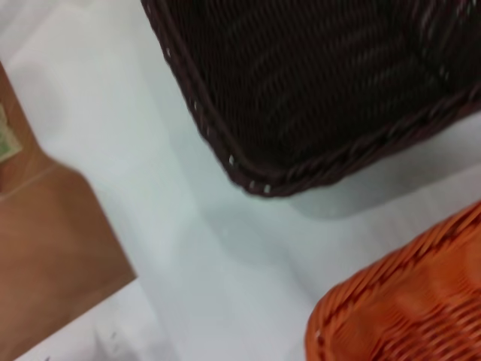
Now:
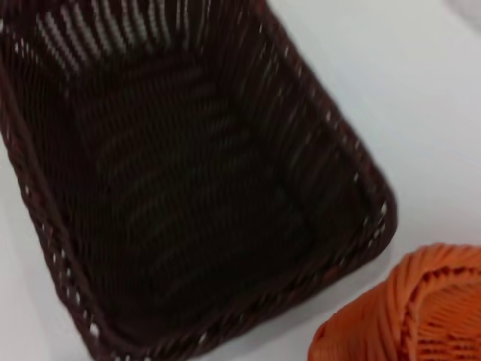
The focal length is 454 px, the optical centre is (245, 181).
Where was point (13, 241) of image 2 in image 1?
[162, 104]
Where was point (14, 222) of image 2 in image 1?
[161, 88]
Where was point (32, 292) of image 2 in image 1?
[181, 146]
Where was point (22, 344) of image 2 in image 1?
[176, 189]
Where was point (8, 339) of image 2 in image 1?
[165, 184]
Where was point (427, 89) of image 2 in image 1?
out of view
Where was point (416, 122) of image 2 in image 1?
out of view
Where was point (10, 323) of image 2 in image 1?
[166, 171]
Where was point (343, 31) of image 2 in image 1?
out of view
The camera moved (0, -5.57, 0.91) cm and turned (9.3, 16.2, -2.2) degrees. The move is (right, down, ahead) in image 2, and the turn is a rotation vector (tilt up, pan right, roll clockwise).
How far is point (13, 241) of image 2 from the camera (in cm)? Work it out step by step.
In image 1: (162, 104)
Lens distortion: small
With the camera's turn undone = (162, 104) rotated by (-9.3, -16.2, 2.2) degrees = (22, 169)
Parallax in y = 169 - 241 = -72 px
Pixels from centre = 169 - 181 = -12 px
Depth = (focal length · move down - pixels from centre · move ahead) / parallax = (454 · (-5.57) - (-12) · 0.91) / (-72) = (-2528.78 - (-10.92)) / (-72) = -2517.86 / (-72) = 35.0 cm
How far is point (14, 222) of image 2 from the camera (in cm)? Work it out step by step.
In image 1: (161, 88)
Lens distortion: small
With the camera's turn undone = (161, 88) rotated by (-9.3, -16.2, 2.2) degrees = (23, 152)
Parallax in y = 152 - 222 = -70 px
Pixels from centre = 152 - 181 = -29 px
Depth = (focal length · move down - pixels from centre · move ahead) / parallax = (454 · (-5.57) - (-29) · 0.91) / (-70) = (-2528.78 - (-26.39)) / (-70) = -2502.39 / (-70) = 35.7 cm
